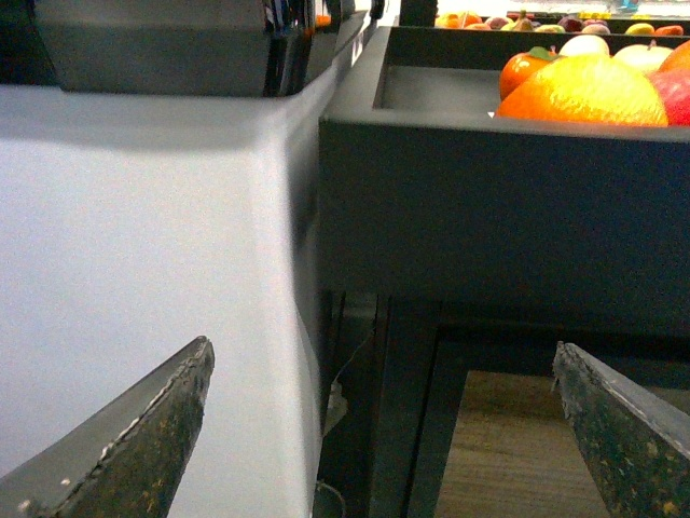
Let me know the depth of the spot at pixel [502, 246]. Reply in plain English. Estimated at 0.194 metres.
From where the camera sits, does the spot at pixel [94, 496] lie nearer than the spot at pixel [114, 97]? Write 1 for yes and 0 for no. 1
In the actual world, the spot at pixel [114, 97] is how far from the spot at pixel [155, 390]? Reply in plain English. Looks like 0.149 metres.
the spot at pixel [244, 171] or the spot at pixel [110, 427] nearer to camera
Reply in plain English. That's the spot at pixel [110, 427].
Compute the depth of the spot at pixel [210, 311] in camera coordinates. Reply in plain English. 0.227 metres.
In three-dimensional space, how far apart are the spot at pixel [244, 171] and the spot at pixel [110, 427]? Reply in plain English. They're about 0.138 metres apart.
